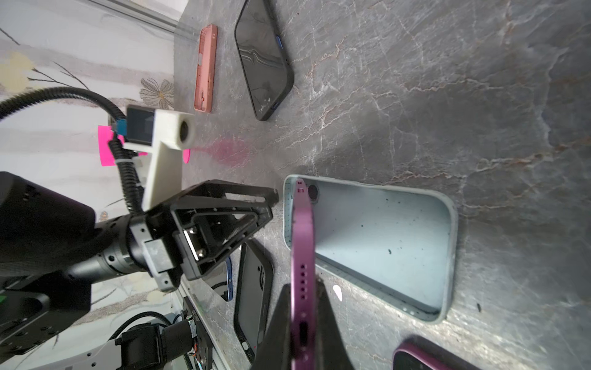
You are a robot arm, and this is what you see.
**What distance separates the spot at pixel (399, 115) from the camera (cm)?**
14.2 cm

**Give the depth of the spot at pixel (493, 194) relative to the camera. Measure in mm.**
107 mm

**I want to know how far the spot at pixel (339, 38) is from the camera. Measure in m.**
0.177 m

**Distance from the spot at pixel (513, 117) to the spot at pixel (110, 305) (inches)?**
37.2 in

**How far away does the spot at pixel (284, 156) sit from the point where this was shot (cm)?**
23.8 cm

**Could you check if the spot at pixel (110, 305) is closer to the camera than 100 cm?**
yes

